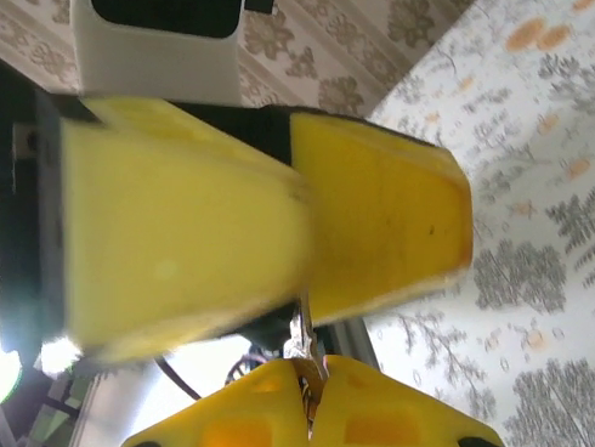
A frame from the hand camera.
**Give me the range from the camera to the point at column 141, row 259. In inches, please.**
2.5 inches

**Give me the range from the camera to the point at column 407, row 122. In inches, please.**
20.6 inches

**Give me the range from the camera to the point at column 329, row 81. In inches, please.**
26.2 inches

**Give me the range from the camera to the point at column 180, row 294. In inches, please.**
2.5 inches

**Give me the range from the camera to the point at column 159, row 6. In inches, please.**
5.1 inches

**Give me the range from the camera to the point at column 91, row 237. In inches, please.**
2.5 inches

